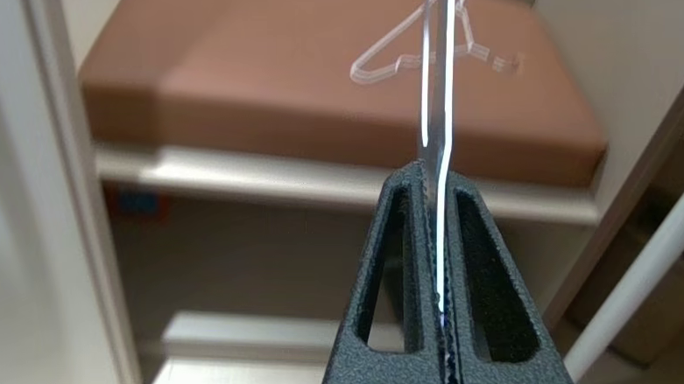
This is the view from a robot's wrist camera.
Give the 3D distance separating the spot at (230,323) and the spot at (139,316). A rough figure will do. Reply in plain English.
The actual distance between the spot at (230,323) and the spot at (139,316) is close to 16 cm.
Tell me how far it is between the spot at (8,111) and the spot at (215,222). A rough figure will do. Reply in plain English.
Measured point to point, the spot at (8,111) and the spot at (215,222) are 64 cm apart.
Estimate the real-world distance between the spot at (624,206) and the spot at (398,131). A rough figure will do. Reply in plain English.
The distance of the spot at (624,206) from the spot at (398,131) is about 33 cm.
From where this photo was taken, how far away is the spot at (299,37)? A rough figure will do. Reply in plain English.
The distance between the camera and the spot at (299,37) comes out to 84 cm.
